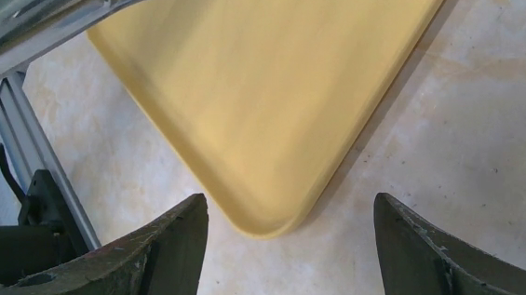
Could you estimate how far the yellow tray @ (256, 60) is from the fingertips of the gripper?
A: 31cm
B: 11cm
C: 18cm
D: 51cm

B

